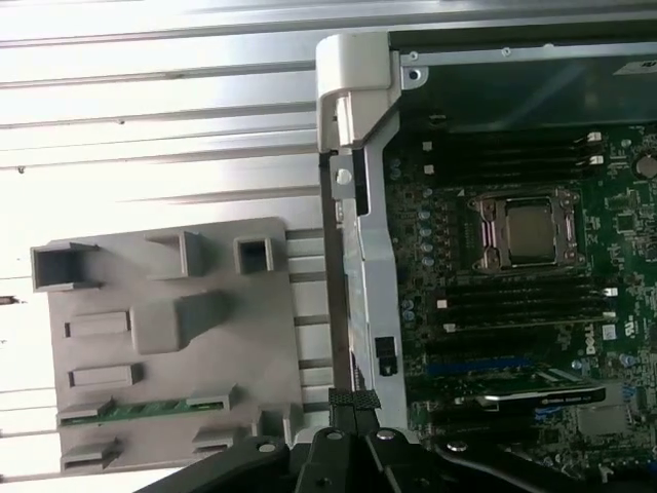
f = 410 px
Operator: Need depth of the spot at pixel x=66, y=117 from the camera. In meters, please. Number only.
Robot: 0.374
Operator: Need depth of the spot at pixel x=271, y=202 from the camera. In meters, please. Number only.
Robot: 0.375
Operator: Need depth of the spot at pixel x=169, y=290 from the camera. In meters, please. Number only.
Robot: 0.362
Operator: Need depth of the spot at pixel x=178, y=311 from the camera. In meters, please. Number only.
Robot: 0.229
